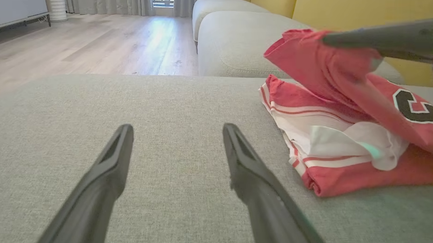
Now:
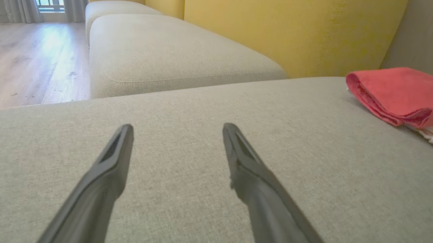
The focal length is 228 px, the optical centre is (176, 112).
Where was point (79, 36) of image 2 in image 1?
[184, 30]
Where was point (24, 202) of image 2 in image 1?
[204, 121]
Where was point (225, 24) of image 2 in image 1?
[340, 26]
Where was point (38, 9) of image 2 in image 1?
[152, 4]
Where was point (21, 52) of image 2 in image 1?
[138, 39]
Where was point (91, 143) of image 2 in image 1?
[235, 100]
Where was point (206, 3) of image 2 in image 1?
[321, 3]
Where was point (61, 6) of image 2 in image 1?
[171, 1]
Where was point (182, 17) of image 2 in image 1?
[291, 16]
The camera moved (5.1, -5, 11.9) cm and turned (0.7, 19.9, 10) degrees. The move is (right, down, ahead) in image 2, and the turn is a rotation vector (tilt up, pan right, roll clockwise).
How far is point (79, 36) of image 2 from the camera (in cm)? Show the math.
Same point in image 1: (184, 30)
Lens distortion: small
With the camera's turn undone = (184, 30) rotated by (-0.7, -19.9, -10) degrees = (88, 35)
Disparity in x = 88 - 79 = 9 px, too small to triangulate
Depth by eye ≈ 237.9 cm
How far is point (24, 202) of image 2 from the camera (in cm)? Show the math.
Same point in image 1: (204, 121)
Lens distortion: small
With the camera's turn undone = (204, 121) rotated by (-0.7, -19.9, -10) degrees = (126, 126)
Disparity in x = 126 - 24 = 102 px
Pixels from centre = 126 - 176 = -50 px
Depth = (focal length · move right - pixels from centre · move ahead) / disparity = (228 · 5.1 - (-50) · 11.9) / 102 = (1162.8 - (-595)) / 102 = 1757.8 / 102 = 17.2 cm
